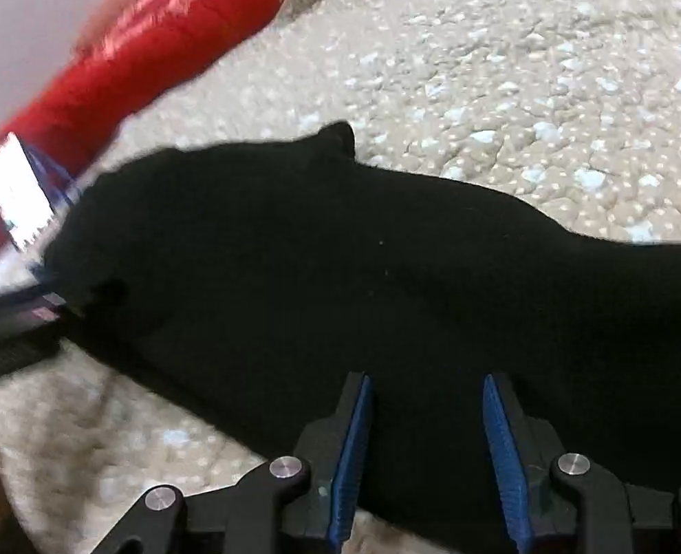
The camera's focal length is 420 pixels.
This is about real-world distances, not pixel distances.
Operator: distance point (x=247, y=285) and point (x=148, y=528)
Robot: About 0.123 meters.
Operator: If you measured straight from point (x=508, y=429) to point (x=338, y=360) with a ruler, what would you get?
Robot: Approximately 0.070 meters.
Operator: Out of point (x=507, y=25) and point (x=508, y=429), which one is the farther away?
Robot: Point (x=507, y=25) sits farther back.
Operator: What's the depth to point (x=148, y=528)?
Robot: It's 0.062 meters away.
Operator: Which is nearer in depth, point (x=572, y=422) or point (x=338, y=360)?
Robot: Point (x=572, y=422) is the nearer one.
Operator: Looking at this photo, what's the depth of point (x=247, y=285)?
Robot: It's 0.178 meters away.
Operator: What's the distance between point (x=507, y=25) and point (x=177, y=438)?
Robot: It comes to 0.372 meters.
